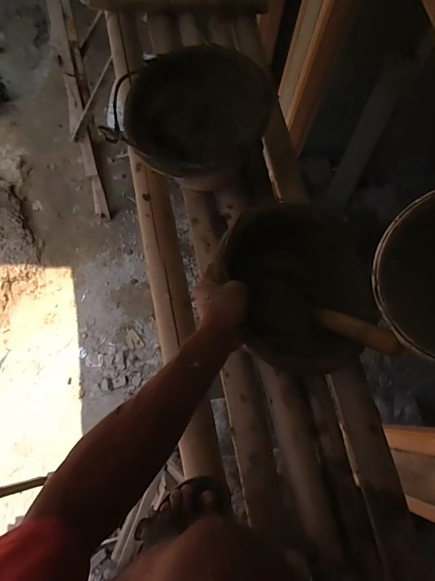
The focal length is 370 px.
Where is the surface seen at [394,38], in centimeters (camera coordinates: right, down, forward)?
(104.8, -149.5, 218.8)

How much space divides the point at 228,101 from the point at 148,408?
1.775 ft

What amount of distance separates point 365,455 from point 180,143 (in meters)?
0.652

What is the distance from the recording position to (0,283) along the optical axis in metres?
2.575

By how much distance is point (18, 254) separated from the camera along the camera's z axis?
2.616m

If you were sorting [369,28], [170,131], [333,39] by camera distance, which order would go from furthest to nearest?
[369,28], [333,39], [170,131]

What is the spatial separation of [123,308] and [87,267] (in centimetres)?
43.8

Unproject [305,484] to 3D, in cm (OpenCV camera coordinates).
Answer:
(14.3, 31.1, 59.4)

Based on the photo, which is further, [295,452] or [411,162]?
[411,162]

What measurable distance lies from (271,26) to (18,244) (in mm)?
2099

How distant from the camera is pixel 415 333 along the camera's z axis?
0.688 metres

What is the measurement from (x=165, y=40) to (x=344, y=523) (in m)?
1.062

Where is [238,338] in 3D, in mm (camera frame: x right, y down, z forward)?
(25, 58, 447)

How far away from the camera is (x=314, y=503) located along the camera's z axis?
1.906 feet

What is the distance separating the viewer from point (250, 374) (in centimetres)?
66.3

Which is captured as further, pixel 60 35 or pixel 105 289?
pixel 105 289

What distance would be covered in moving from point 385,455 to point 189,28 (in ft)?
3.381

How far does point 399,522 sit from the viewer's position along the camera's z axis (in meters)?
0.603

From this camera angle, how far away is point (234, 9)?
0.902m

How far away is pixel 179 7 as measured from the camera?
2.922 ft

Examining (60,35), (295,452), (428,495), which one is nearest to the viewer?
(295,452)

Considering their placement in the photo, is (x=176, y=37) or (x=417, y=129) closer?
(x=176, y=37)

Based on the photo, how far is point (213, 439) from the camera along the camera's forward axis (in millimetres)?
608
